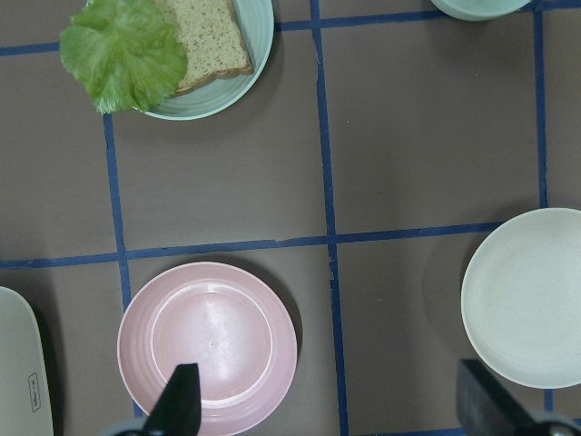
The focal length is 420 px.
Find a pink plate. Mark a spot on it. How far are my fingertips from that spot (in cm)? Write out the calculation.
Where the fingertips would meet: at (325, 370), depth ≈ 16.0 cm
Pink plate: at (206, 313), depth ≈ 49.3 cm
Ahead = object depth - fingertip depth = 49.3 - 16.0 = 33.3 cm
Right of the fingertips ≈ -11.4 cm
Down from the fingertips ≈ 5.3 cm
Straight-line distance = sqrt(ahead^2 + right^2 + down^2) = sqrt(33.3^2 + (-11.4)^2 + 5.3^2) = 35.6 cm
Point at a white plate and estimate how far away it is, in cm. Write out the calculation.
Position in the image: (521, 286)
Edges: (521, 215), (521, 383)
Size in pixels = 383 - 215 = 168 px
Real size ≈ 19.1 cm
Distance from the camera = focal length * real size / size in pixels = 420 * 19.1 / 168 = 47.8 cm
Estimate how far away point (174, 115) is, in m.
0.461
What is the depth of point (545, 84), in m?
0.472
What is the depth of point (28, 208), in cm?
49.0
